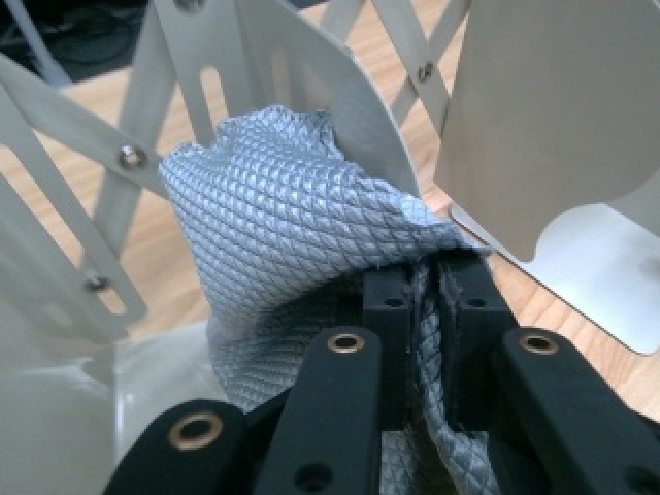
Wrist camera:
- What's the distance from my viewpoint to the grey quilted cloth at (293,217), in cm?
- 9.6 centimeters.
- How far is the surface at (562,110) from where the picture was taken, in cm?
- 21.9 centimeters.
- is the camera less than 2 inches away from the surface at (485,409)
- No.
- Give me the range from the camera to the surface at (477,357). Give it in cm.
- 7.8 centimeters.
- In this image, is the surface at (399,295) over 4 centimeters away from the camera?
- Yes.
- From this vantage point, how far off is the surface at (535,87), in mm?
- 225 millimeters.
